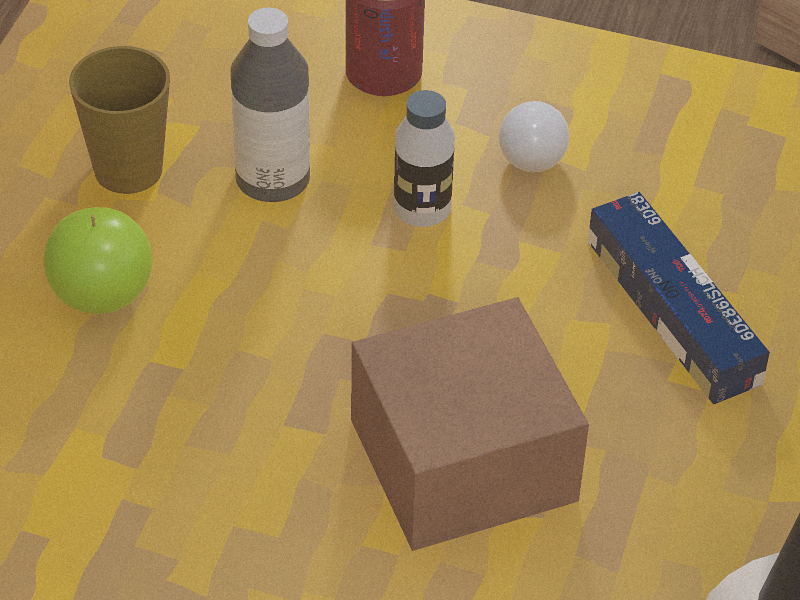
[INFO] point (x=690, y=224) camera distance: 1.8 m
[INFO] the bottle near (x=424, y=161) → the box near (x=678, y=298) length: 0.2 m
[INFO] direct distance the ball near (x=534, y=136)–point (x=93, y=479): 0.4 m
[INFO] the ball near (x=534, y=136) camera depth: 1.8 m
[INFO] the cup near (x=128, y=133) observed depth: 1.7 m
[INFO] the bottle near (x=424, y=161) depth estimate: 1.7 m
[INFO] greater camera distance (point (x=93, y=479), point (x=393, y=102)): Point (x=393, y=102)
